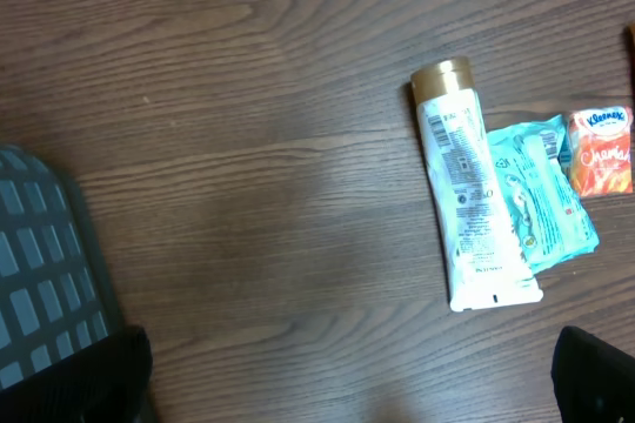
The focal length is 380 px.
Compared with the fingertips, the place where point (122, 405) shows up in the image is lower.
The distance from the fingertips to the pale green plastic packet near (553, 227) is 28 centimeters.
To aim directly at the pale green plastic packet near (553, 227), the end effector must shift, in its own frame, down.
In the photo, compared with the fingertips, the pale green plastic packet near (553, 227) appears higher.
